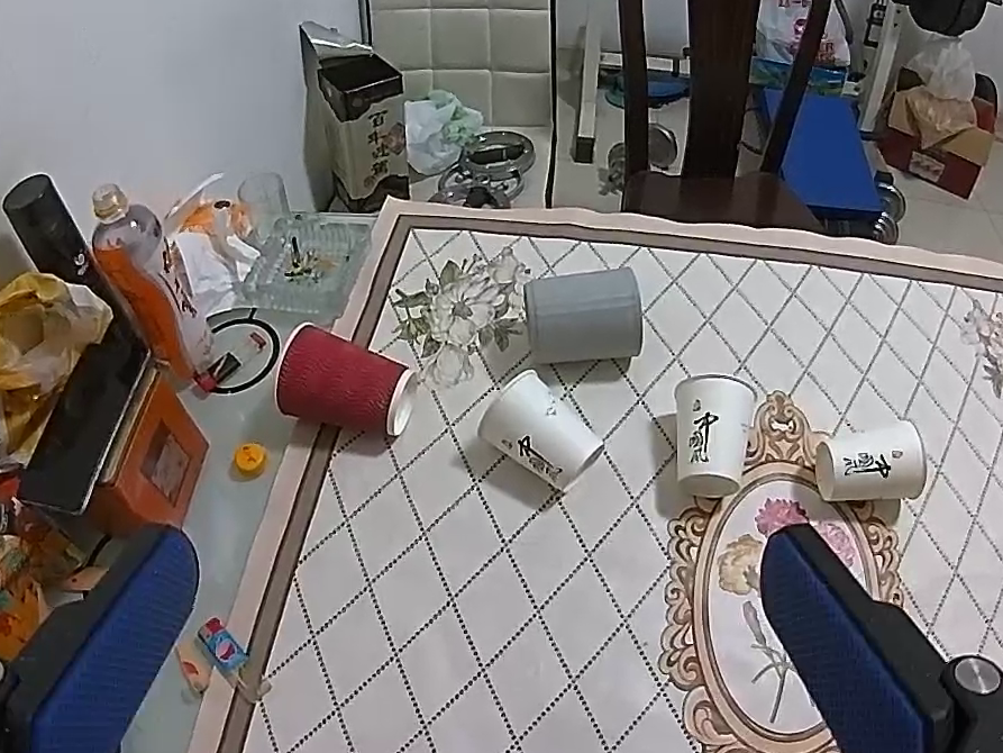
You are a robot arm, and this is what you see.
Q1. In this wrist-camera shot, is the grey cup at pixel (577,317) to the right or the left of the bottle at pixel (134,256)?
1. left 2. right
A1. 2

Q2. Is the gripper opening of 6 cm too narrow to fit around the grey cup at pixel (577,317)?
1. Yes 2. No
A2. 1

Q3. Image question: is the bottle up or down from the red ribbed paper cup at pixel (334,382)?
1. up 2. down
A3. 1

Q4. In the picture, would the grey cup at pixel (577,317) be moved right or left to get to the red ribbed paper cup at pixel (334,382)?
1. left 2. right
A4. 1

